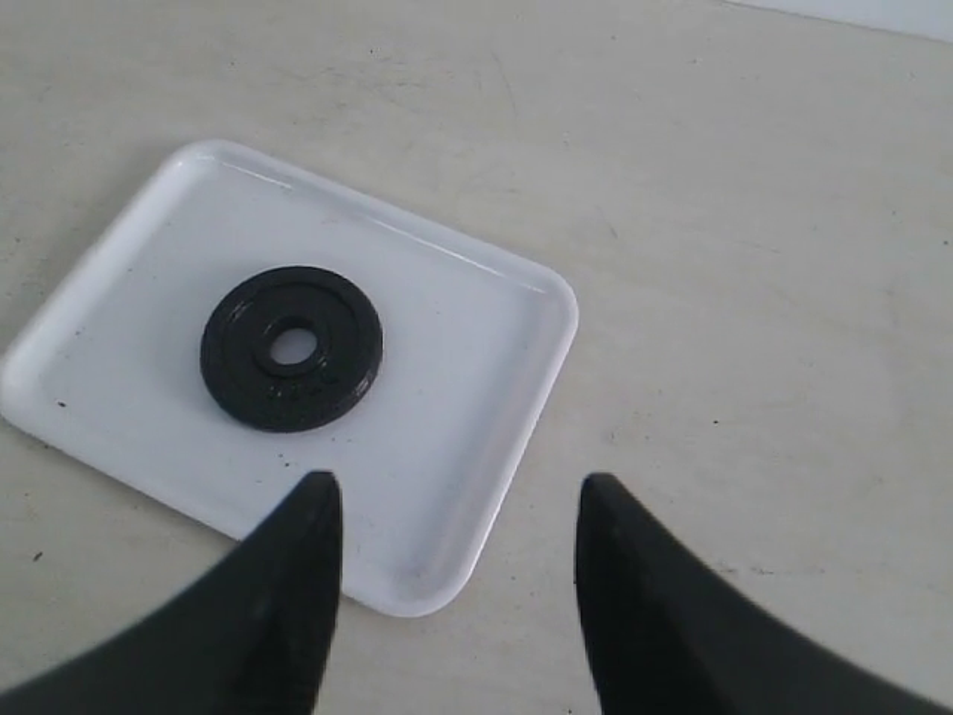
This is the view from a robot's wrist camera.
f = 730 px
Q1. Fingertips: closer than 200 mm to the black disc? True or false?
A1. False

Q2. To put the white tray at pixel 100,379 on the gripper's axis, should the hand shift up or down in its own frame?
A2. It's down.

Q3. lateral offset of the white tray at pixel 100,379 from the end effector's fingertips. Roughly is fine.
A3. 188 mm left, roughly.

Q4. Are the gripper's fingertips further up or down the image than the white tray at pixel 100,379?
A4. The gripper's fingertips are further down in the image.

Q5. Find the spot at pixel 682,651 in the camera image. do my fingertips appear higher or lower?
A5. In the camera image, the fingertips appear higher than the spot at pixel 682,651.

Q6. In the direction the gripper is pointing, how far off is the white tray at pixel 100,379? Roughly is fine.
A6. 245 mm forward.

